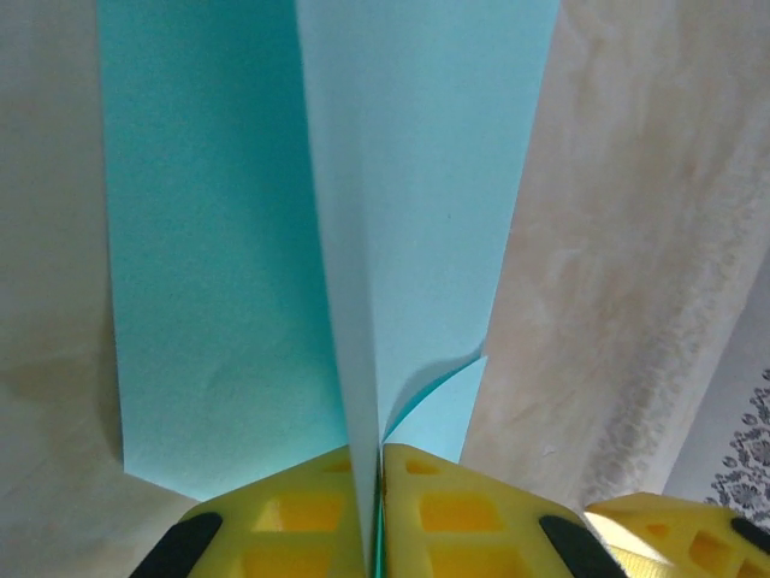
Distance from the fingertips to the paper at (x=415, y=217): 5 centimetres.
